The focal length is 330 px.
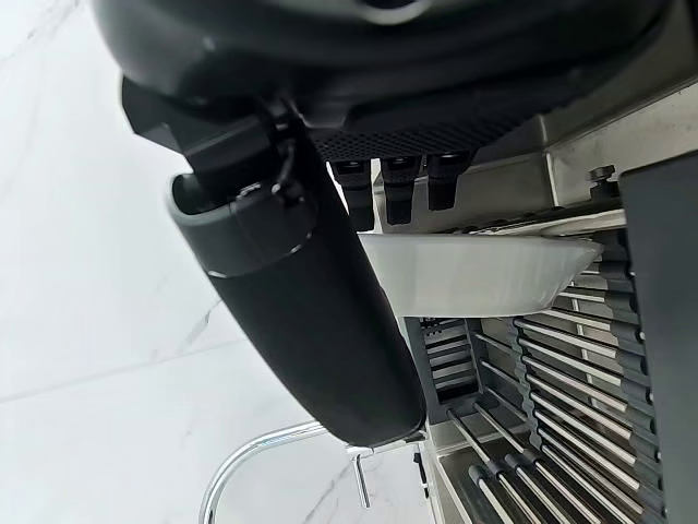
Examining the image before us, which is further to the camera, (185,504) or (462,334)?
(185,504)

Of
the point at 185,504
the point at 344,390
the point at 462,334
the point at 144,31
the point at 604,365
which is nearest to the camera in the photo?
the point at 144,31

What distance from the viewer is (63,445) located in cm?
45.9

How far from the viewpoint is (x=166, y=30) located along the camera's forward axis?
42mm

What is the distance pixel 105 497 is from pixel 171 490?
0.290 feet

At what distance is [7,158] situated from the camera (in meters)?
0.451

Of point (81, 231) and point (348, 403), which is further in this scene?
point (81, 231)

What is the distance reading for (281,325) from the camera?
66 millimetres

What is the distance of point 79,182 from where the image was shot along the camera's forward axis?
18.14 inches

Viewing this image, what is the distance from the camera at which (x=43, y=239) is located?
454 millimetres

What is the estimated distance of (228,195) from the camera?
56mm

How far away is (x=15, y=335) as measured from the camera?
45.0 cm

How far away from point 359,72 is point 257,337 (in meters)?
0.052

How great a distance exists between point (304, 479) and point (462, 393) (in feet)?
0.987

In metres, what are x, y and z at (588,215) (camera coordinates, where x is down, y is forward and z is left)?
(-0.024, 0.139, -0.100)

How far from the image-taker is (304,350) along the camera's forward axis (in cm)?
7.0

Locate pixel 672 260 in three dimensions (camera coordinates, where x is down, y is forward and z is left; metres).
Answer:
(-0.004, 0.109, -0.107)

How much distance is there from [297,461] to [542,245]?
1.626 ft

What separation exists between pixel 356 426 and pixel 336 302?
0.037m

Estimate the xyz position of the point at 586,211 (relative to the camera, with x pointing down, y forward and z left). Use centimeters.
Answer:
(-2.6, 13.9, -10.0)

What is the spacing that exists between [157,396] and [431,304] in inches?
19.83

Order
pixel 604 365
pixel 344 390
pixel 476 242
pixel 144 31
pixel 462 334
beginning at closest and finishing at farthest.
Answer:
pixel 144 31
pixel 344 390
pixel 476 242
pixel 604 365
pixel 462 334

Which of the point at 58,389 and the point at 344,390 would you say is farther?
the point at 58,389
